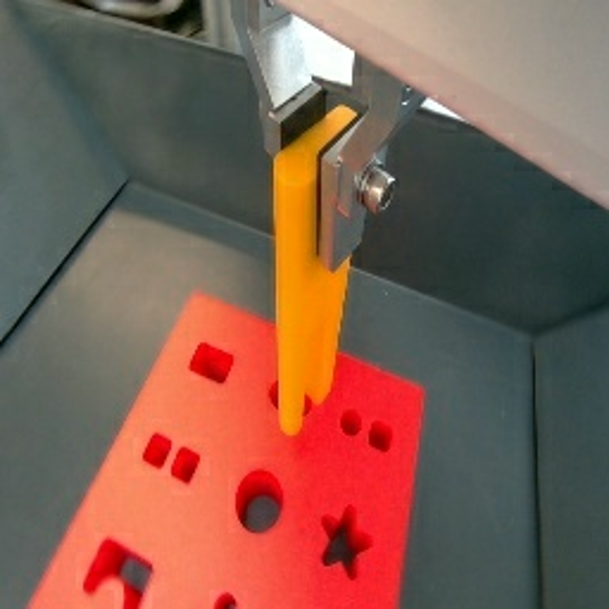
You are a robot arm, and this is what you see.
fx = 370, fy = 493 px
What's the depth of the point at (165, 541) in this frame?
The camera is 26.1 cm from the point at (165, 541).
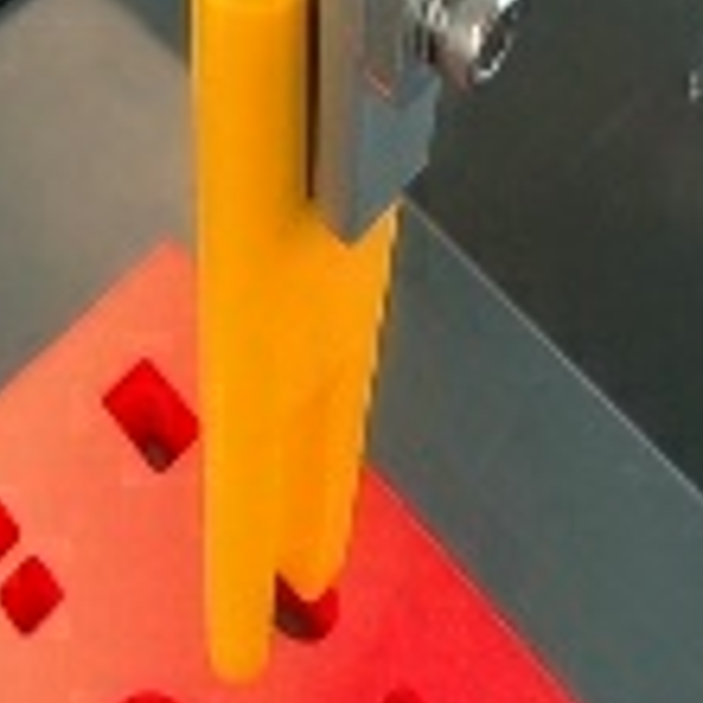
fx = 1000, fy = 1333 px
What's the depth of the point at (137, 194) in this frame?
The camera is 48.9 cm from the point at (137, 194).
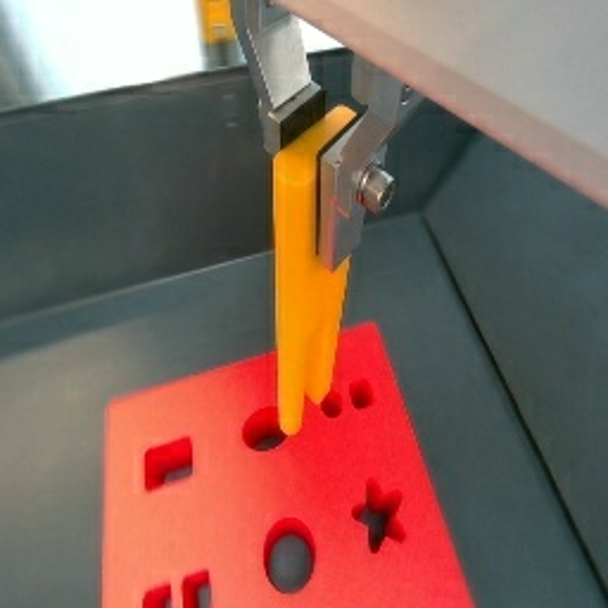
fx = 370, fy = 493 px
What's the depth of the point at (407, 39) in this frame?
The camera is 7.1 cm from the point at (407, 39).
